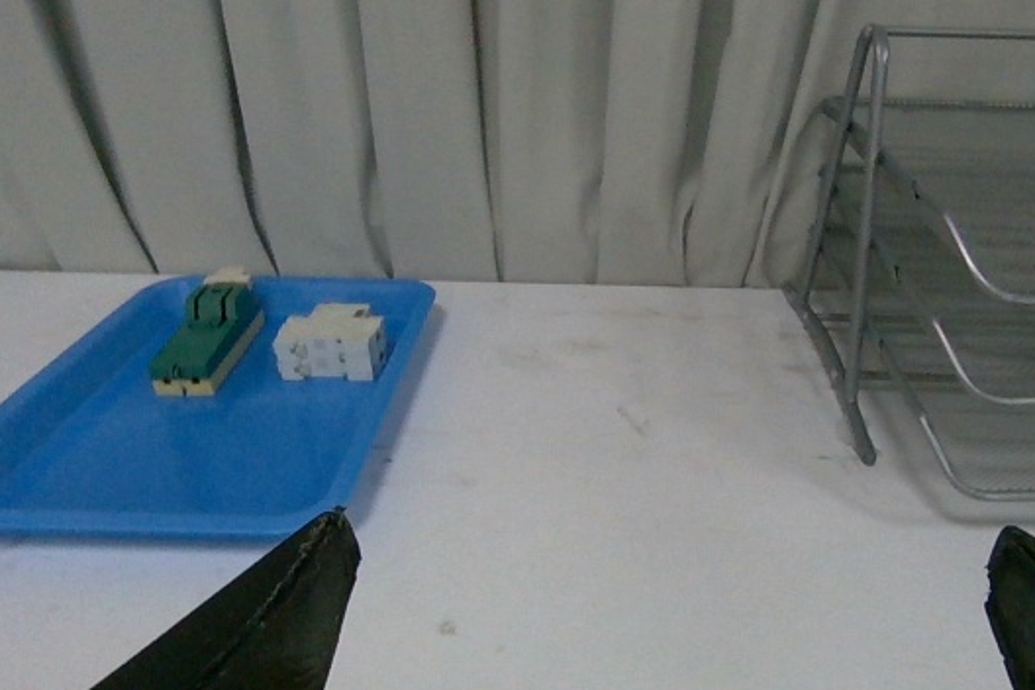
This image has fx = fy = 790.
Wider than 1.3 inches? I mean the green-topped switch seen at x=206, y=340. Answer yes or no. yes
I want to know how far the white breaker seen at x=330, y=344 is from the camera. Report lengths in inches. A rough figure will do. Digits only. 24
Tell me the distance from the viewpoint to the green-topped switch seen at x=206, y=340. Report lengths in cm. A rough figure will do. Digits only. 61
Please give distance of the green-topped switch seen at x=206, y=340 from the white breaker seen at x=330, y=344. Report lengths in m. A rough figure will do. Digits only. 0.10
